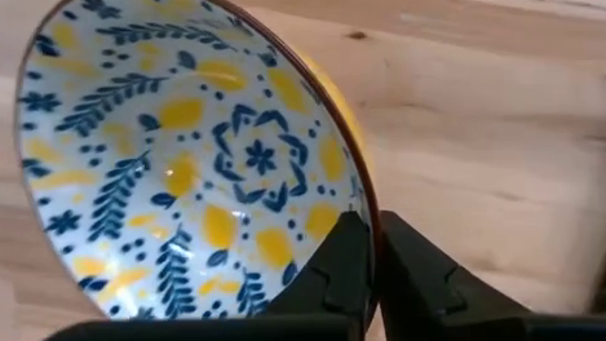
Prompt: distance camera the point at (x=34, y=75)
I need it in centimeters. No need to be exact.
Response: 13 cm.

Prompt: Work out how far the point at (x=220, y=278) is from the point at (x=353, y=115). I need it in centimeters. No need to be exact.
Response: 8 cm.

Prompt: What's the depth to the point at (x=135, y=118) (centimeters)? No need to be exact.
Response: 14 cm.

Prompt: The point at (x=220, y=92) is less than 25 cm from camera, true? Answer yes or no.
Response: Yes.

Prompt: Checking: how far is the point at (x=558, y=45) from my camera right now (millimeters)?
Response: 152 mm.

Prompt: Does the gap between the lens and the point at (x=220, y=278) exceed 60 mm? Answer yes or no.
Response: Yes.

